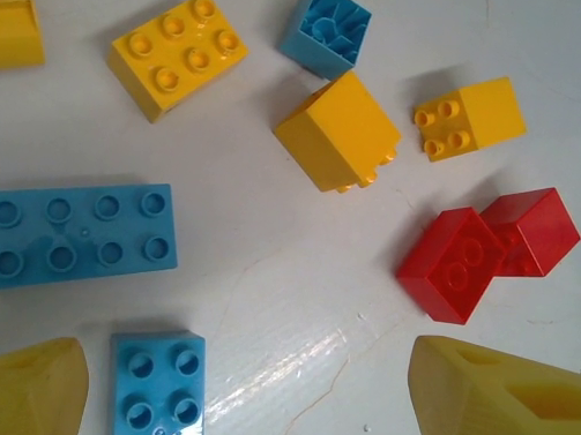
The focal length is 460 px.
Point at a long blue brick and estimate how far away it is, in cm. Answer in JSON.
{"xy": [77, 235], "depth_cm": 15.3}
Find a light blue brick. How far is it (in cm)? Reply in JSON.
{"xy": [156, 400], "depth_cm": 15.5}
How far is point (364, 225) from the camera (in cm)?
22.3
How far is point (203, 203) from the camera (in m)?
0.19
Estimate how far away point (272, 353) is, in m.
0.20
